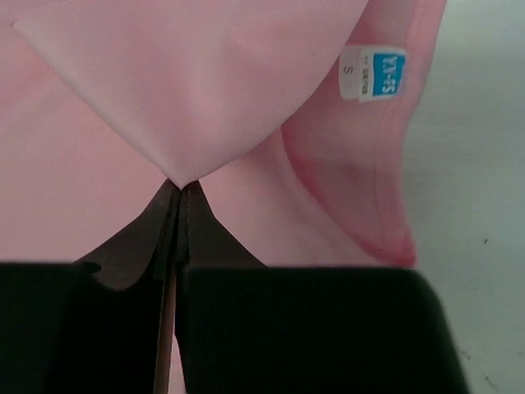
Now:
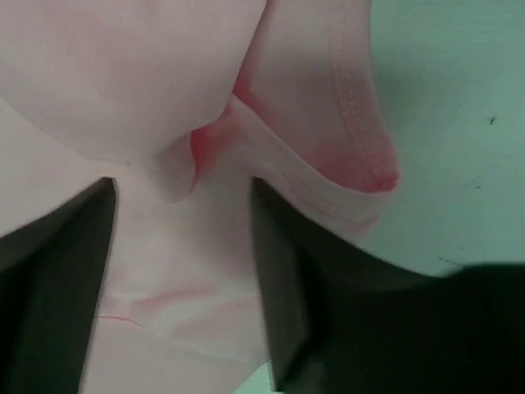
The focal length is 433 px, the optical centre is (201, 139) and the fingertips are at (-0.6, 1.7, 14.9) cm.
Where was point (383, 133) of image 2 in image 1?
[406, 226]
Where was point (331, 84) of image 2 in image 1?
[370, 186]
